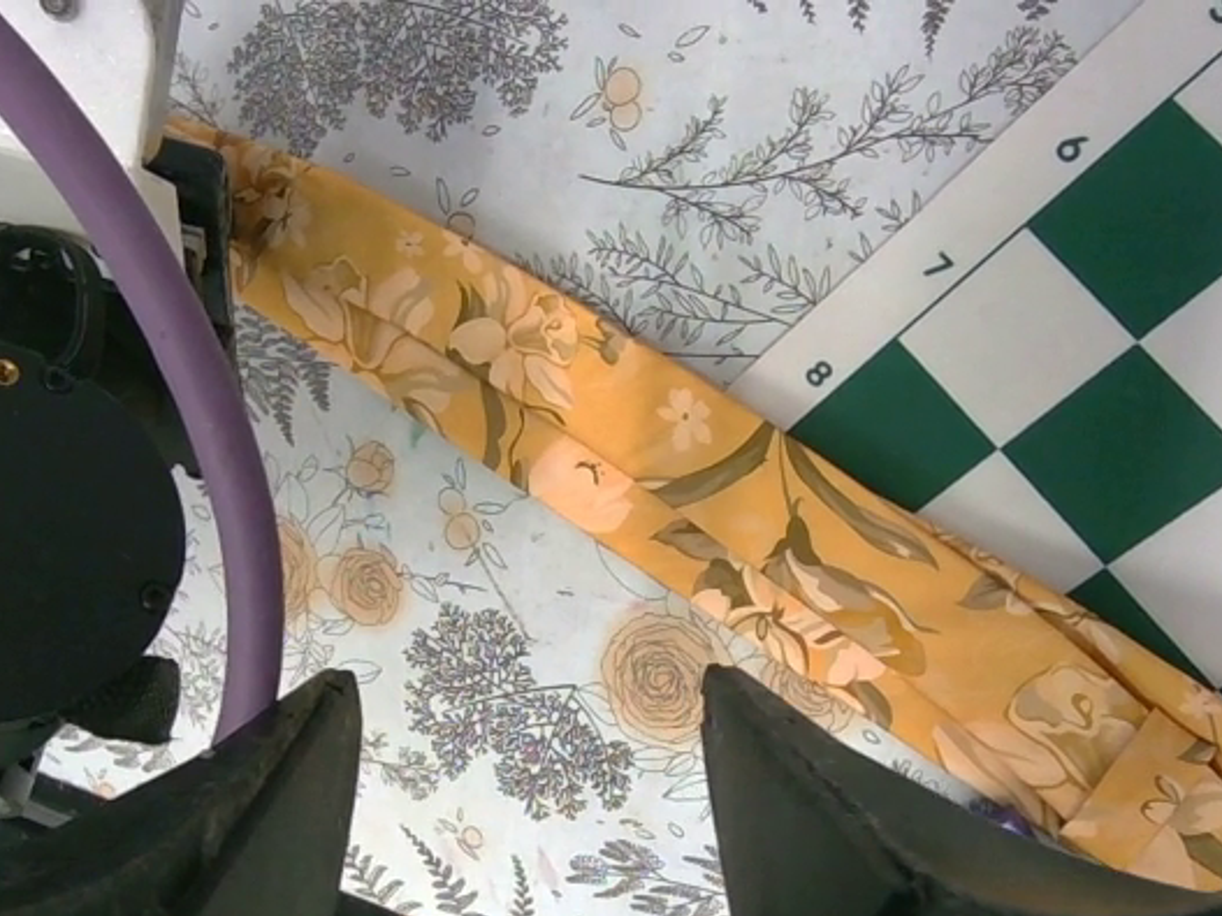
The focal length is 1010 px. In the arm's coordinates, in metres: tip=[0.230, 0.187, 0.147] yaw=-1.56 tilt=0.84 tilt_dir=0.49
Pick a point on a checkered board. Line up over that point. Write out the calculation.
Checkered board: at (1155, 365)
Going straight down, the gripper lands at: (763, 566)
Error right in the picture ≈ 0.088 m
Error up in the picture ≈ 0.050 m
Picture right, in the arm's axes = (cos(yaw), sin(yaw)) = (cos(-1.56), sin(-1.56)) = (0.011, -1.000)
Picture up, in the arm's axes = (-sin(yaw), cos(yaw)) = (1.000, 0.011)
Move = error right × picture right + error up × picture up = 0.088 × (0.011, -1.000) + 0.050 × (1.000, 0.011) = (0.051, -0.087) m
Target = tip + move = (0.230, 0.187) + (0.051, -0.087) = (0.281, 0.100) m
Length of the move = √(0.051² + (-0.087)²) = 0.101 m
Lined up to begin with (within 0.02 m)? 0.101 ≥ 0.02, so no
